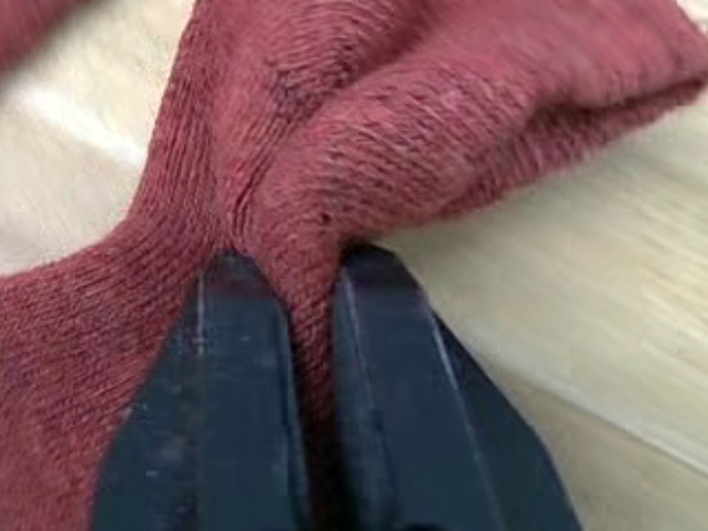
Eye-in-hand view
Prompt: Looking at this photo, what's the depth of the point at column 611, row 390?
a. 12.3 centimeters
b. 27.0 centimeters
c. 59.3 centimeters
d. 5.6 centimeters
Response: a.

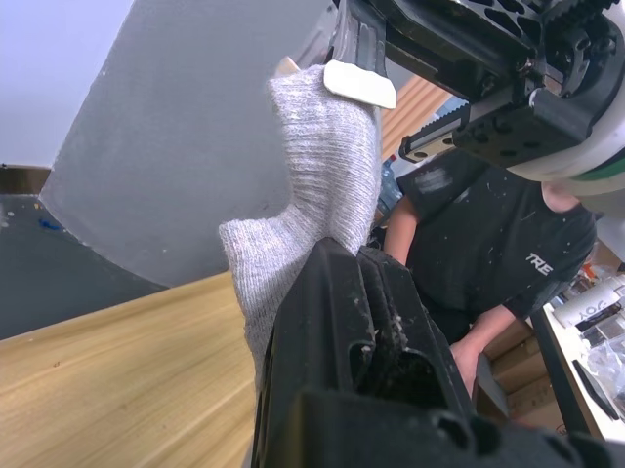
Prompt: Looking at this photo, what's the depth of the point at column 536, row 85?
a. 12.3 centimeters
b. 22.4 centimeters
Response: a.

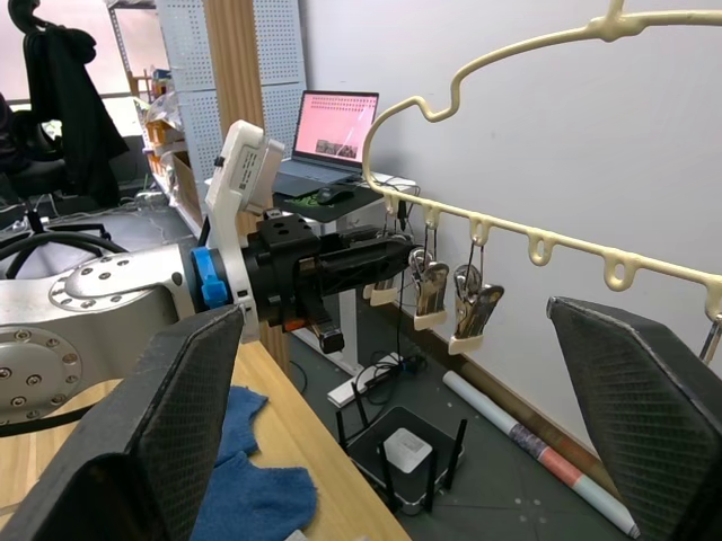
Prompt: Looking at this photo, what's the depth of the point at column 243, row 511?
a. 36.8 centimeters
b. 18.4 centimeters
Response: a.

